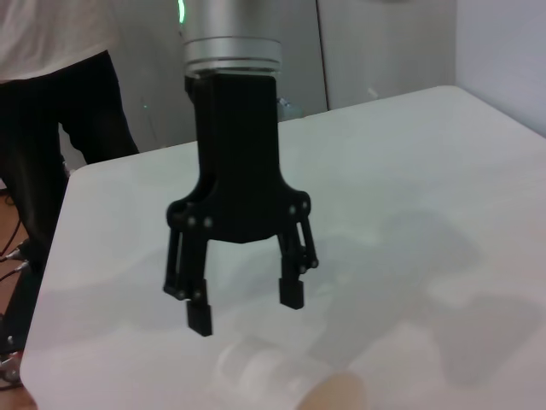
Which is at a greater distance from the camera, the surface at 157,341 or the table near 409,171? Answer: Looks like the table near 409,171.
Need the closer of the surface at 174,108 and the surface at 438,325 to the camera. Answer: That would be the surface at 438,325.
What's the camera's distance to the surface at 338,216? Answer: The surface at 338,216 sits about 0.571 m away.
In three-dimensional space, how far apart are the surface at 338,216 and the surface at 438,325? Answer: It comes to 0.181 m.
Tell me the distance from the camera to the surface at 55,247. Answer: The surface at 55,247 sits about 0.587 m away.
Distance of the surface at 476,224 from the lens? Answer: The surface at 476,224 sits about 0.530 m away.
From where this photo was taken, how far away is the surface at 493,363? Answer: 0.387 m.
